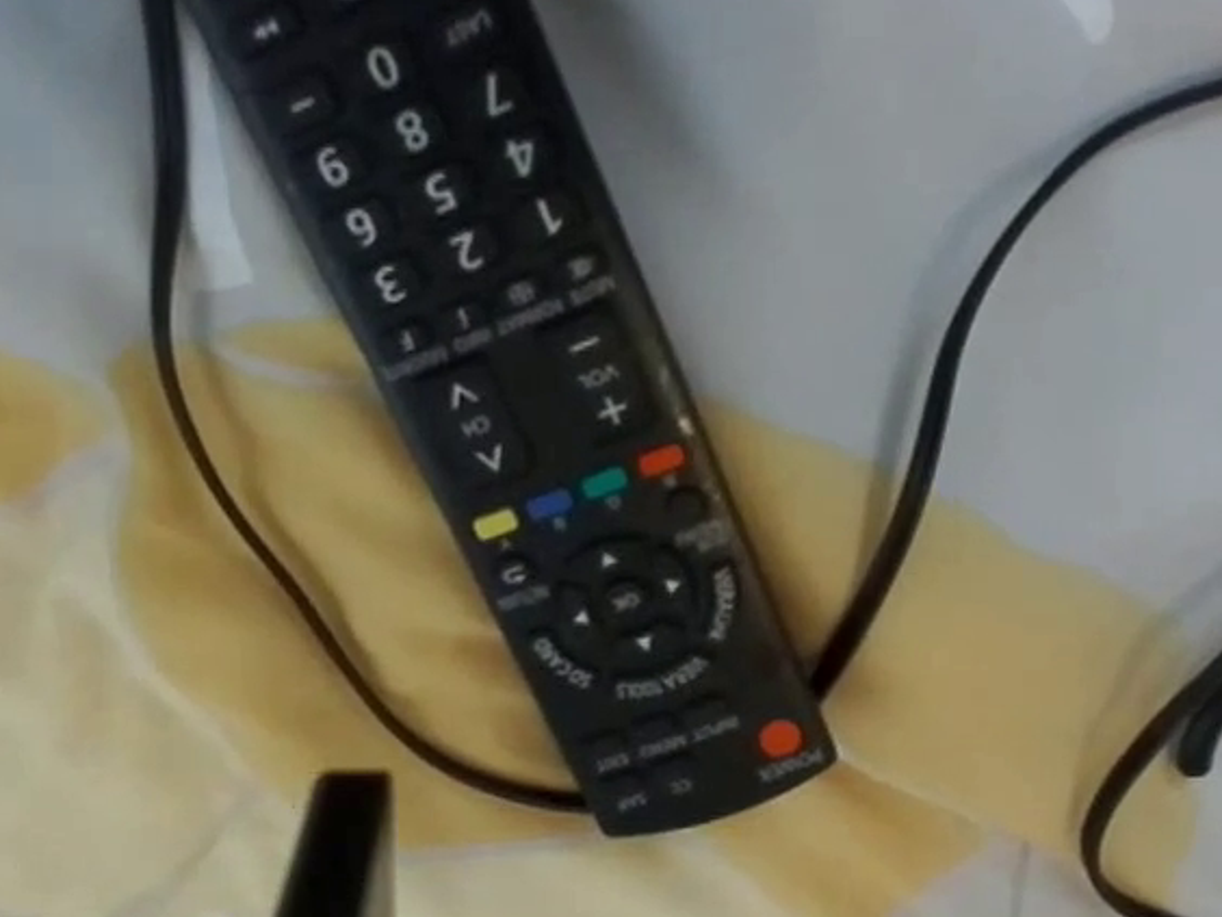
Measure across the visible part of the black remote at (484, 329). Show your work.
Actual span ≈ 4.8 cm
Edges: (377, 374), (635, 267)
Span in pixels = √((635 - 377)² + (374 - 267)²) = 279 px
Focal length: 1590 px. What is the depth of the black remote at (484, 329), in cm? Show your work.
Distance from the camera = focal length × actual span / span in pixels = 1590 × 4.8 / 279 = 27.4 cm
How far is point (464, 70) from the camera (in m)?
0.250
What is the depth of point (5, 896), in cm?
33.4
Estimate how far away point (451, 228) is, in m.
0.262
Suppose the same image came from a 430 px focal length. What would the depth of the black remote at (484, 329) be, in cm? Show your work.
Distance from the camera = focal length × actual span / span in pixels = 430 × 4.8 / 279 = 7.4 cm
